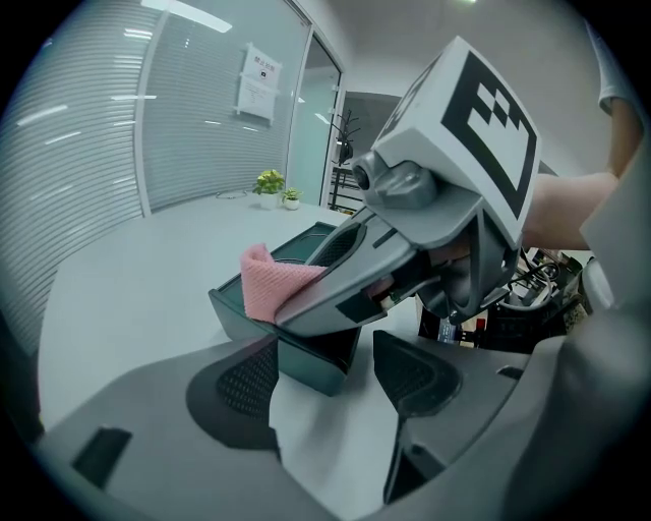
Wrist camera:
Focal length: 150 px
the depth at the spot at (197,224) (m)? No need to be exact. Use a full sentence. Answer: From the lens, the spot at (197,224) is about 0.39 m away.
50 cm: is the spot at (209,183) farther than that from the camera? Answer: yes
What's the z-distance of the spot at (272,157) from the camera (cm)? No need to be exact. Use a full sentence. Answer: In camera coordinates, the spot at (272,157) has a depth of 101 cm.
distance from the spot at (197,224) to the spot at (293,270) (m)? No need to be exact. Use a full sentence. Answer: As the crow flies, the spot at (197,224) to the spot at (293,270) is 0.48 m.
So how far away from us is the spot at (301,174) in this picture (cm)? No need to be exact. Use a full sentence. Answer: From the viewpoint of this photo, the spot at (301,174) is 157 cm away.
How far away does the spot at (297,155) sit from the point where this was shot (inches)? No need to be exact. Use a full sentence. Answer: The spot at (297,155) appears at a camera distance of 53 in.
